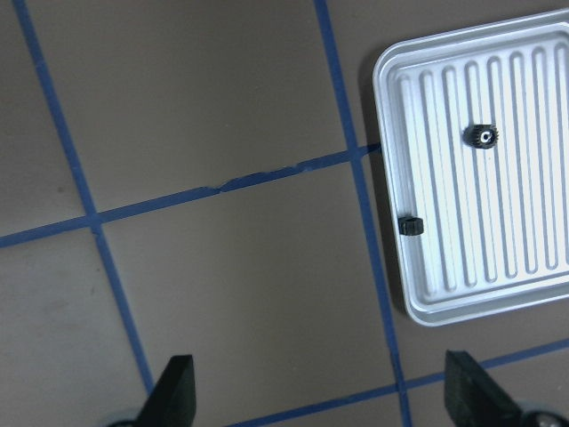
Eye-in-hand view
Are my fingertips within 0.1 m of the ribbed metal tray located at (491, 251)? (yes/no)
no
